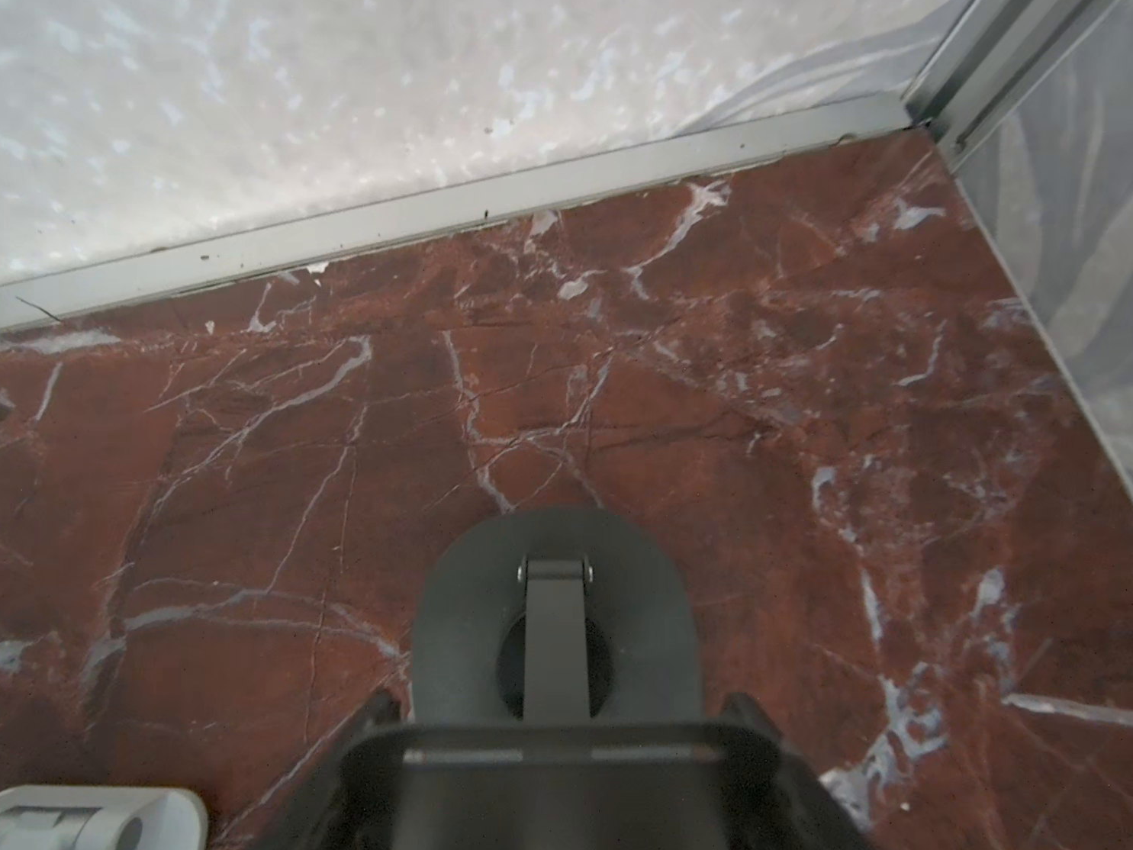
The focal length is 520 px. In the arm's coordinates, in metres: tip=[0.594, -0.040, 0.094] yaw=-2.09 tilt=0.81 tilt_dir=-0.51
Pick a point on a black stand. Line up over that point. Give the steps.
Black stand: at (465, 633)
Where the gripper would land: (547, 674)
Error right in the picture ≈ -0.024 m
Error up in the picture ≈ 0.013 m
Picture right, in the arm's axes = (cos(yaw), sin(yaw)) = (cos(-2.09), sin(-2.09)) = (-0.496, -0.868)
Picture up, in the arm's axes = (-sin(yaw), cos(yaw)) = (0.868, -0.496)
Move = error right · picture right + error up · picture up = -0.024 · (-0.496, -0.868) + 0.013 · (0.868, -0.496) = (0.023, 0.014) m
Target = tip + move = (0.594, -0.040) + (0.023, 0.014) = (0.617, -0.026) m
Length of the move = √(0.023² + 0.014²) = 0.027 m
Lined up already (within 0.02 m)? 0.027 ≥ 0.02, so no
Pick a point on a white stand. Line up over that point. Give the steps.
White stand: at (76, 832)
Where the gripper would land: (547, 674)
Error right in the picture ≈ -0.121 m
Error up in the picture ≈ -0.032 m
Picture right, in the arm's axes = (cos(yaw), sin(yaw)) = (cos(-2.09), sin(-2.09)) = (-0.496, -0.868)
Picture up, in the arm's axes = (-sin(yaw), cos(yaw)) = (0.868, -0.496)
Move = error right · picture right + error up · picture up = -0.121 · (-0.496, -0.868) + (-0.032) · (0.868, -0.496) = (0.032, 0.121) m
Target = tip + move = (0.594, -0.040) + (0.032, 0.121) = (0.626, 0.081) m
Length of the move = √(0.032² + 0.121²) = 0.125 m
Lined up already (within 0.02 m)? 0.125 ≥ 0.02, so no
